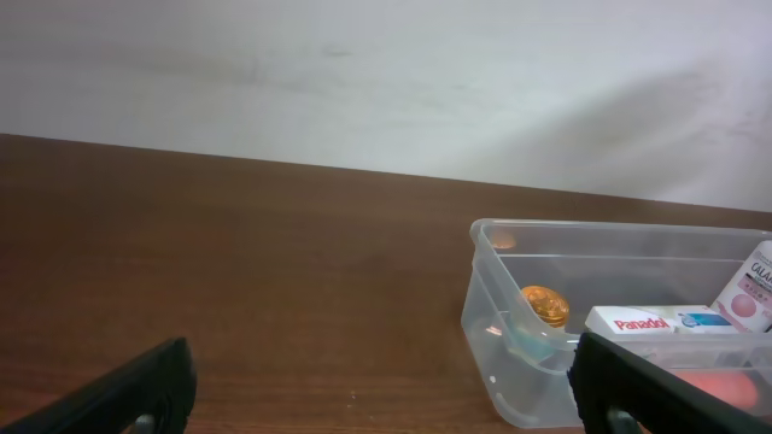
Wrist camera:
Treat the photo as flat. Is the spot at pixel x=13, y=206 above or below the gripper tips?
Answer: above
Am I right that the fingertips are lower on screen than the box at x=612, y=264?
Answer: yes
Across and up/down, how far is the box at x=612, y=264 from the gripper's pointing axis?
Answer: right by 21.3 cm, down by 13.0 cm
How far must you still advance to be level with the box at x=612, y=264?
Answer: about 24.2 cm
